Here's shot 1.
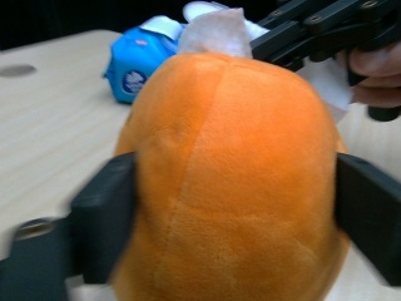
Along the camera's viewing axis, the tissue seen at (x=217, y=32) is 111 mm out.
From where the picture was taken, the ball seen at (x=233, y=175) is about 73 mm away.
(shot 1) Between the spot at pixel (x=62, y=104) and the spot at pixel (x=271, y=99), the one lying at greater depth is the spot at pixel (x=62, y=104).
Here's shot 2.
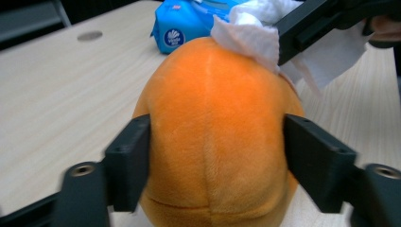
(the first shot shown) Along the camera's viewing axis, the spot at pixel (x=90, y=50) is 483 mm out.
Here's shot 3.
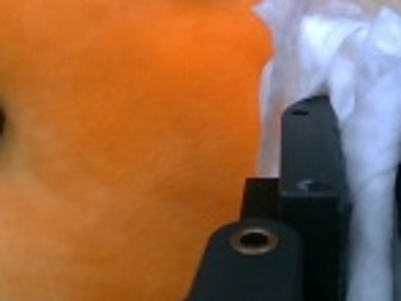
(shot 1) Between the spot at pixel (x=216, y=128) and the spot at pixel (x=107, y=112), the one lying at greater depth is the spot at pixel (x=107, y=112).
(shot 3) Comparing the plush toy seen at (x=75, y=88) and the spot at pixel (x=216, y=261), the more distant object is the plush toy seen at (x=75, y=88).
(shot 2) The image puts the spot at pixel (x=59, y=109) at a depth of 253 mm.
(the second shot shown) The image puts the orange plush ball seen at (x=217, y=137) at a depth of 74 mm.
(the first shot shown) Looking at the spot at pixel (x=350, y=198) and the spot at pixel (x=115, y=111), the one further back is the spot at pixel (x=115, y=111).
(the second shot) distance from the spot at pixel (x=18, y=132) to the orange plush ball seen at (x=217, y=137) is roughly 262 mm
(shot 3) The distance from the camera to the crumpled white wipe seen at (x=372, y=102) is 90 mm.
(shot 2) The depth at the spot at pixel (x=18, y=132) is 229 mm.
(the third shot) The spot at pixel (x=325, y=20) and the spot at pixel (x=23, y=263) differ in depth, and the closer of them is the spot at pixel (x=325, y=20).
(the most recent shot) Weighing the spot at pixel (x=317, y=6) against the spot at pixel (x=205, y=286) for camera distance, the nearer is the spot at pixel (x=205, y=286).
